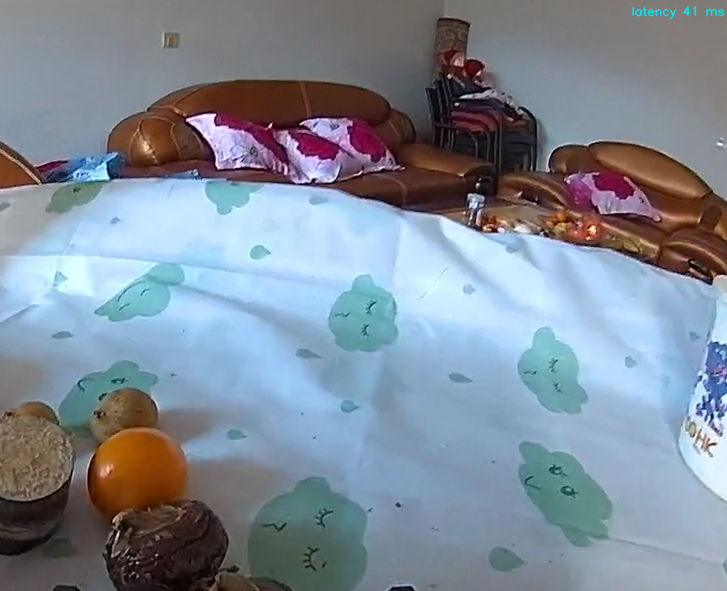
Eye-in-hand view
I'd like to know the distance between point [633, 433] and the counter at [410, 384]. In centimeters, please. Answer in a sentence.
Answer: I get 13.1cm.
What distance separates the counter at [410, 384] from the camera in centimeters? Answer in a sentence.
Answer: The camera is 29.5cm from the counter at [410, 384].
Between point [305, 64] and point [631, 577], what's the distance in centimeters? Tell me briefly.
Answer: About 360.2cm apart.
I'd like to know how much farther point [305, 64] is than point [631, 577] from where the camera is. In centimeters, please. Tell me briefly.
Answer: Just about 321.5cm.
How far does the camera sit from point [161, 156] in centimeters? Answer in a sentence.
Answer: It's roughly 236.3cm from the lens.
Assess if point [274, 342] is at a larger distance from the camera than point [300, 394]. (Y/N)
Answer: Y
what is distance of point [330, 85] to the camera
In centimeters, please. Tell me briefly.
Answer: Around 332.6cm.
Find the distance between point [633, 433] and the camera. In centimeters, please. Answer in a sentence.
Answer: Its depth is about 28.8cm.
